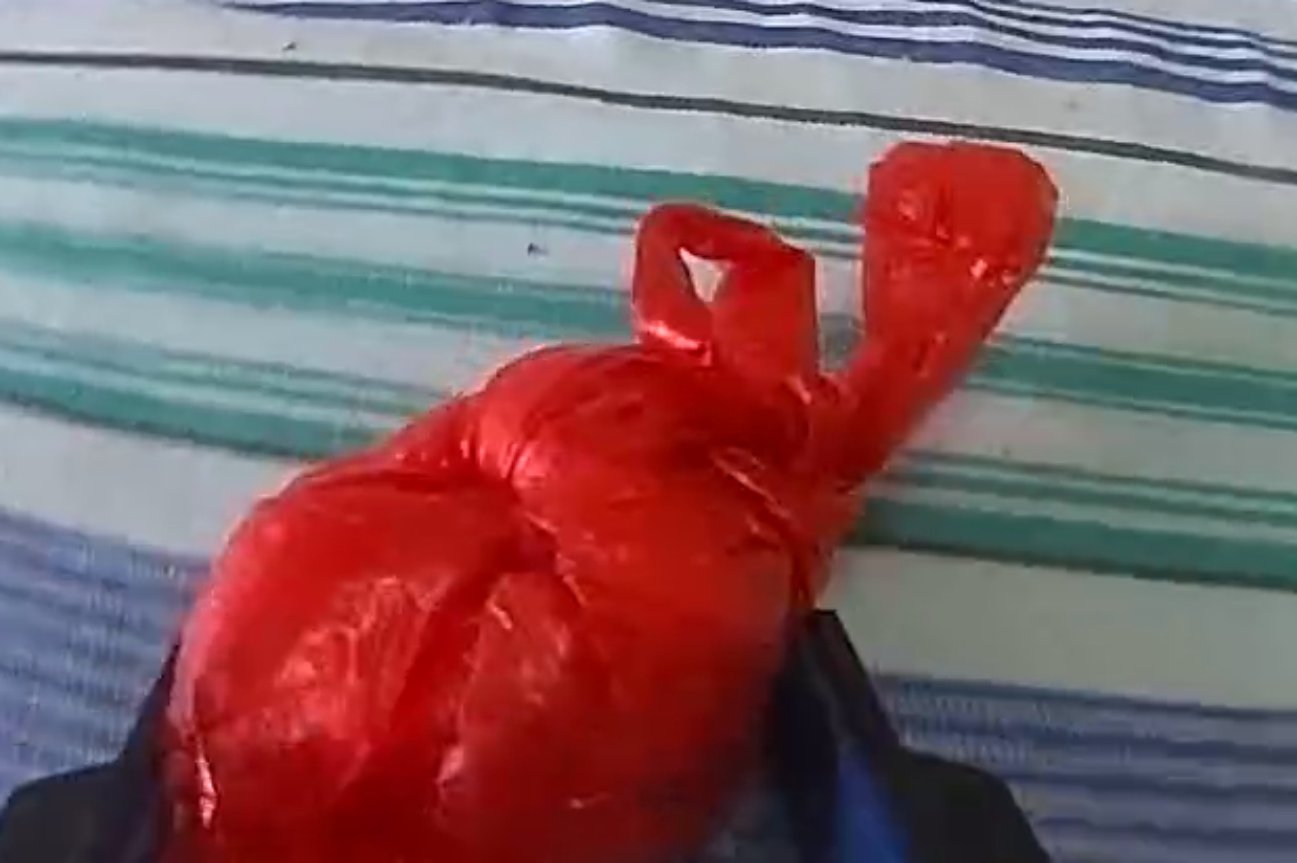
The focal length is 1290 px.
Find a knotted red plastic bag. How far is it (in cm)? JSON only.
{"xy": [499, 711], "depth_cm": 9.8}
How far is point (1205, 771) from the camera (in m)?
0.116
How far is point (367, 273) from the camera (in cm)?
16.8
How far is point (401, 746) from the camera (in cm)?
9.8
